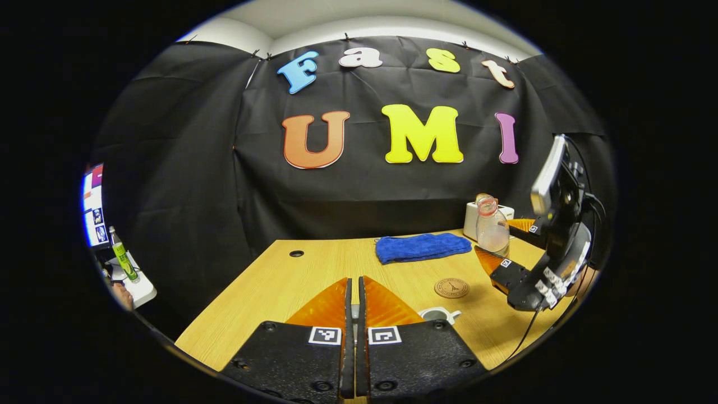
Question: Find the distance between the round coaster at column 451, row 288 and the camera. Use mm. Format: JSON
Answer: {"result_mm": 340}

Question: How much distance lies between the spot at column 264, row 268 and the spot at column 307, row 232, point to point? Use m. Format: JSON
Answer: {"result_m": 0.295}

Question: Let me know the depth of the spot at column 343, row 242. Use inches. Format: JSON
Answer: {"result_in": 26.9}

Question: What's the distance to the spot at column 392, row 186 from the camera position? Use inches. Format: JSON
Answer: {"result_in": 26.4}

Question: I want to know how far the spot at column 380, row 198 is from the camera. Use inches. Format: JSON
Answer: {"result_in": 26.7}

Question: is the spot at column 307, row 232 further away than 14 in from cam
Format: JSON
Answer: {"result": true}

